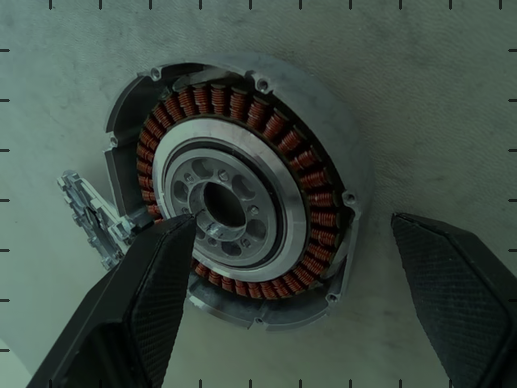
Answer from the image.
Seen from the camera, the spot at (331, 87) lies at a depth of 91 mm.
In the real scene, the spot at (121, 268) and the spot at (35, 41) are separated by 138 mm, point to point.
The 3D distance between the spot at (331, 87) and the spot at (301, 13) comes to 21 mm.
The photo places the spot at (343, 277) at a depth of 91 mm.
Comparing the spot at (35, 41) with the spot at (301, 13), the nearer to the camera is the spot at (301, 13).
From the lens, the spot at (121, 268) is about 68 mm away.
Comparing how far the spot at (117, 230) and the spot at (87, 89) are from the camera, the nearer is the spot at (117, 230).
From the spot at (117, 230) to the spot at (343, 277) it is 86 mm.
